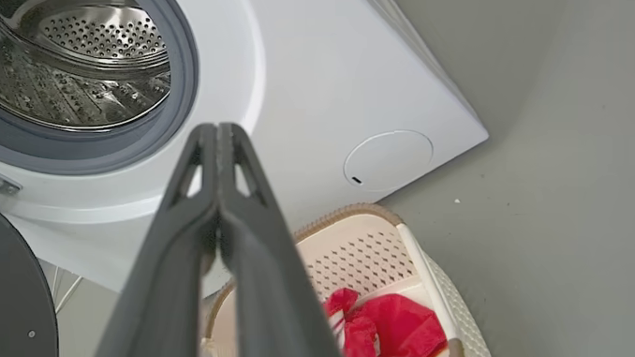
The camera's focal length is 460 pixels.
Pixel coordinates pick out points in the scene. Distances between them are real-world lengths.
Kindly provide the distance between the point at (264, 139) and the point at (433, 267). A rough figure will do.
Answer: Approx. 225 mm.
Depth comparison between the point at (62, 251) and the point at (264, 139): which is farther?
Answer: The point at (62, 251).
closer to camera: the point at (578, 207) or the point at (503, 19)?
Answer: The point at (578, 207).
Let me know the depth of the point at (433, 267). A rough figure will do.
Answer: Approx. 473 mm.
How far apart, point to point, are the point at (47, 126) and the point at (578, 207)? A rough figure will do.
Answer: Approx. 657 mm.
